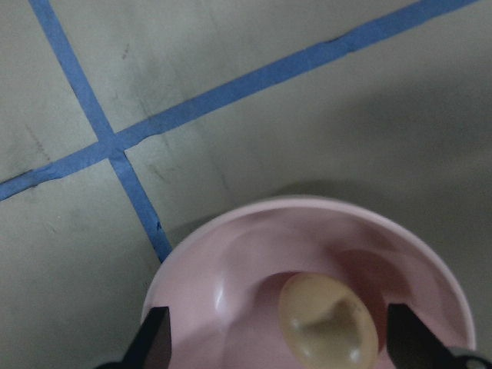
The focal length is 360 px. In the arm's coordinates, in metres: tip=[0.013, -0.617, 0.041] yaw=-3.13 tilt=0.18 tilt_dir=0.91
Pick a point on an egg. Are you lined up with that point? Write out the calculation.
Egg: pixel (328, 320)
Going straight down, the gripper lands at: (277, 277)
Offset right in the image: about 0.024 m
Offset up in the image: about -0.007 m
Image right, in the arm's axes = (cos(yaw), sin(yaw)) = (cos(-3.13), sin(-3.13)) = (-1.000, -0.012)
Image up, in the arm's axes = (-sin(yaw), cos(yaw)) = (0.012, -1.000)
Move = offset right * image right + offset up * image up = 0.024 * (-1.000, -0.012) + (-0.007) * (0.012, -1.000) = (-0.024, 0.007) m
Target = tip + move = (0.013, -0.617) + (-0.024, 0.007) = (-0.011, -0.610) m
Length of the move = sqrt((-0.024)^2 + 0.007^2) = 0.025 m
Lined up (within 0.02 m)? 0.025 >= 0.02, so no
